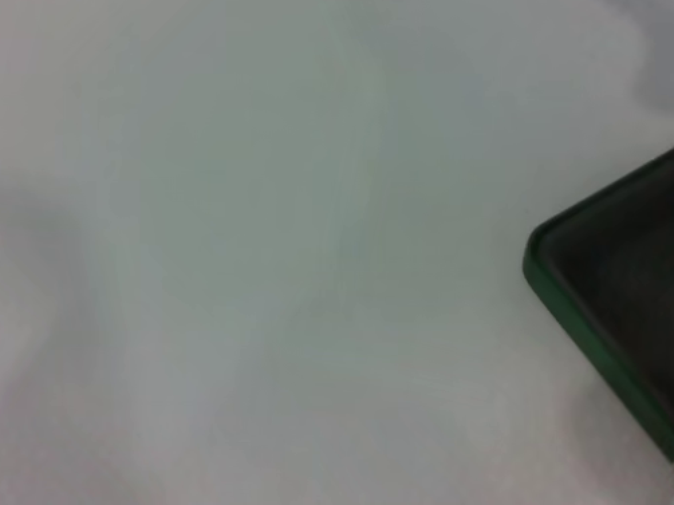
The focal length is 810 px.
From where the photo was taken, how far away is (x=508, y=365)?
0.202m

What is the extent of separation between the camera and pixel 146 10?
259mm

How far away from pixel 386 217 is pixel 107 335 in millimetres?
80

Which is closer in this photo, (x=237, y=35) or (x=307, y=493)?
(x=307, y=493)

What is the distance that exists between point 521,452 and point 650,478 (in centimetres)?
2.9

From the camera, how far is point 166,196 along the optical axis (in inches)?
9.02

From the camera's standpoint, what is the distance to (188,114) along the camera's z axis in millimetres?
241

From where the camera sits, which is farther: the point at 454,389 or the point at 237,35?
the point at 237,35

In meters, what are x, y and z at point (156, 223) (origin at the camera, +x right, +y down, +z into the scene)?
(-0.051, -0.008, 0.226)

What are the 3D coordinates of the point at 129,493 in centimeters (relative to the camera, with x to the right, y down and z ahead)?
(-4.9, 5.7, 19.4)

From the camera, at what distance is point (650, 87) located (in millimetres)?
232

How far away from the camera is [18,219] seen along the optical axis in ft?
0.748

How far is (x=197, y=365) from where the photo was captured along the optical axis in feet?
0.679

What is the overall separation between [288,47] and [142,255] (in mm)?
80

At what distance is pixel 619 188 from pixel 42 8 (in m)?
0.188

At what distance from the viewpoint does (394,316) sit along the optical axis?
209 mm

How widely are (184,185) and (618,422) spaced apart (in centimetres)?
12.9

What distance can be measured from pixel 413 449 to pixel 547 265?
5.6cm

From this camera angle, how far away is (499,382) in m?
0.200

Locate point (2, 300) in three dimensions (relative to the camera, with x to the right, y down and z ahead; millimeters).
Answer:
(-90, 13, 217)

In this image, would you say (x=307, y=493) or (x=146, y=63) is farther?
(x=146, y=63)
